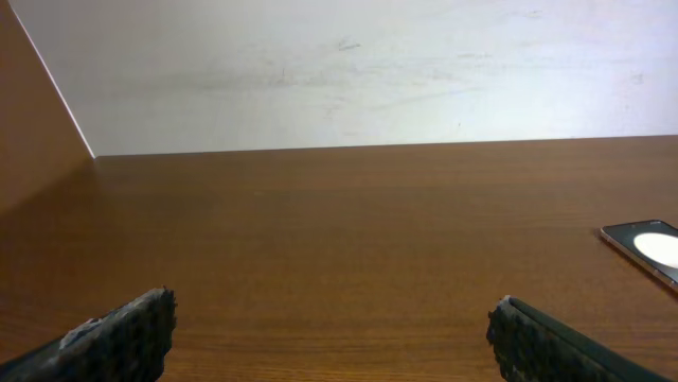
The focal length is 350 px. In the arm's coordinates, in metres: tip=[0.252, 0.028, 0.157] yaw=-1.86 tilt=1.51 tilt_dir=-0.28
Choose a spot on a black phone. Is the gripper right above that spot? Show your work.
Black phone: pixel (646, 239)
Where the gripper would land: below the picture
Gap right in the picture ≈ 0.298 m
Gap up in the picture ≈ 0.211 m
Picture right, in the arm's axes = (cos(yaw), sin(yaw)) = (cos(-1.86), sin(-1.86)) = (-0.285, -0.958)
Picture up, in the arm's axes = (-sin(yaw), cos(yaw)) = (0.958, -0.285)
Move = gap right * picture right + gap up * picture up = 0.298 * (-0.285, -0.958) + 0.211 * (0.958, -0.285) = (0.117, -0.346) m
Goal = tip + move = (0.252, 0.028) + (0.117, -0.346) = (0.369, -0.318) m
Distance to move = sqrt(0.117^2 + (-0.346)^2) = 0.365 m
Lined up (within 0.02 m)? 0.365 >= 0.02, so no
